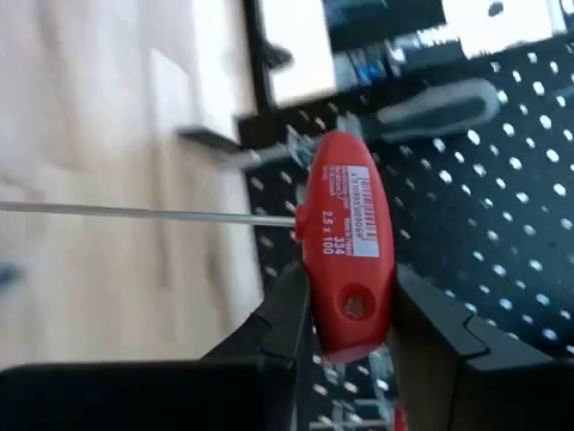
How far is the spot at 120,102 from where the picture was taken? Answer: Approximately 24.8 centimeters.
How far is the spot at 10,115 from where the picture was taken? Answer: Approximately 17.8 centimeters.
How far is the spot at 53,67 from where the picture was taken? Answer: Approximately 20.4 centimeters.
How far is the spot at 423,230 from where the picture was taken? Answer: Approximately 29.6 centimeters.
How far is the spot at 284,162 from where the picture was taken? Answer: Approximately 31.0 centimeters.
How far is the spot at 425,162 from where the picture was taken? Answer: Approximately 29.2 centimeters.
